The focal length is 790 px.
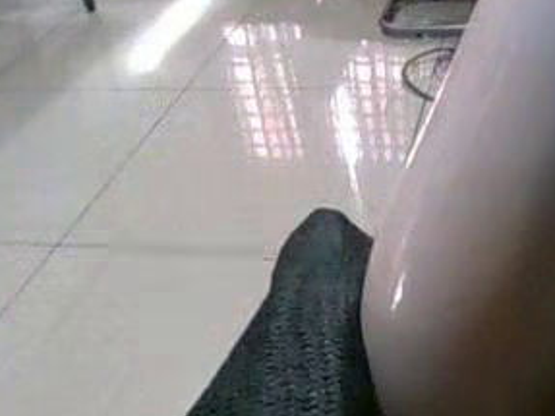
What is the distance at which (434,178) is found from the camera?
0.066 meters

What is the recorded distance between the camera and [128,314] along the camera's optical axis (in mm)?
1070

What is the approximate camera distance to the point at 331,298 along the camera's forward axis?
0.075 meters

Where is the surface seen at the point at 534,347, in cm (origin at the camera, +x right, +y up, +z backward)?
(2.1, -1.1, -6.2)

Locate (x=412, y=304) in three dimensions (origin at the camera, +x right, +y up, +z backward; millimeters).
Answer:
(12, -8, -67)

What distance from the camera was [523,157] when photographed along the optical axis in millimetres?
59

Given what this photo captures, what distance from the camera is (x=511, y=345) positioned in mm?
62

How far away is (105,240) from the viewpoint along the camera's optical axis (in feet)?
3.994

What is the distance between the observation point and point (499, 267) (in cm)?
6.1

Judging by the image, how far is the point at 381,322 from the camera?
0.070 meters

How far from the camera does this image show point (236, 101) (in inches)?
58.94

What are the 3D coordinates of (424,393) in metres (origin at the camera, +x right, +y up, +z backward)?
(0.013, -0.016, -0.068)
